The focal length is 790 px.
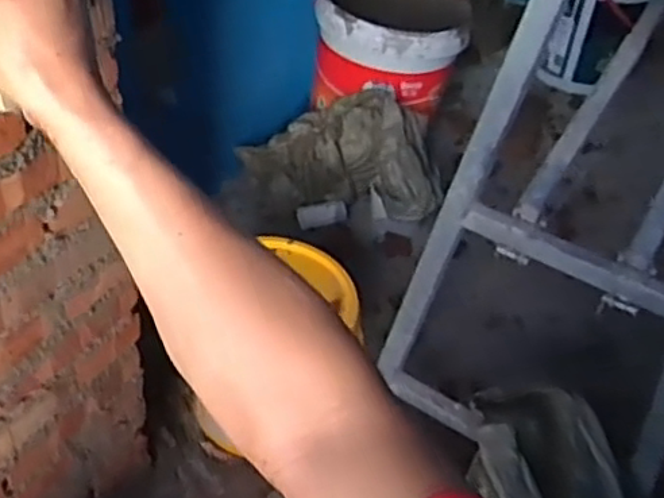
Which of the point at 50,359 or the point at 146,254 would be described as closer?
the point at 146,254

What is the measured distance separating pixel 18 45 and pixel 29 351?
17.49 inches

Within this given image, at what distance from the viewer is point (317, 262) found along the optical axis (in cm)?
118.4

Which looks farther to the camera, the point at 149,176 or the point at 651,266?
the point at 651,266

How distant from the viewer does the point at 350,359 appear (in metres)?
0.431

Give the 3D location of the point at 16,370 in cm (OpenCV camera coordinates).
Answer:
(-31.9, 12.2, 76.9)

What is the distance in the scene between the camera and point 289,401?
42.7 centimetres

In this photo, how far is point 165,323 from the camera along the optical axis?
450 mm

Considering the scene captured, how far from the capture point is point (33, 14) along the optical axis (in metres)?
0.410

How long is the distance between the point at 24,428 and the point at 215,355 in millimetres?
484

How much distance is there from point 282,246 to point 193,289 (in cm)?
77.9

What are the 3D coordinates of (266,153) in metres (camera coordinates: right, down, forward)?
(-0.141, -0.200, 1.607)

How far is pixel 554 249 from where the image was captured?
928 millimetres

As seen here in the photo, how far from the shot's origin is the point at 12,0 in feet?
1.331

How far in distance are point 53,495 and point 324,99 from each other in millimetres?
1003

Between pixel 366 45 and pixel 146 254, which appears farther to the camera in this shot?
pixel 366 45

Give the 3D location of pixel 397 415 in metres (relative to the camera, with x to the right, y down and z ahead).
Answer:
(0.031, 0.084, 0.418)

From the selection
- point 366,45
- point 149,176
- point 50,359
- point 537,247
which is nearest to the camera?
point 149,176

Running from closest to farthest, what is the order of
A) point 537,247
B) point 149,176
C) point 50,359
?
point 149,176
point 50,359
point 537,247

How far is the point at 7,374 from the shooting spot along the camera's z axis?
2.489ft

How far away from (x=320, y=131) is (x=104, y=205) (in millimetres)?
1205

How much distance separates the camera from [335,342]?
43.6 centimetres

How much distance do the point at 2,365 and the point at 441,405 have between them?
2.028 ft
